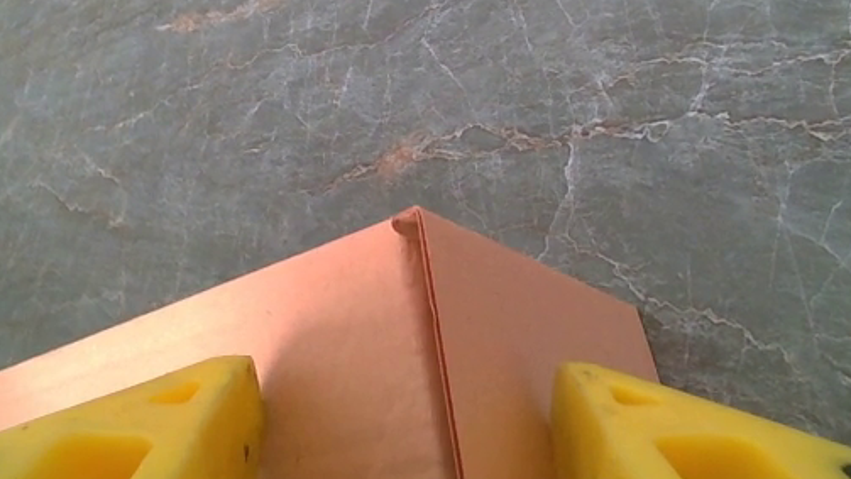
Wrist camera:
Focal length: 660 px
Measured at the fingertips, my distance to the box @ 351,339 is 1.4 centimetres.
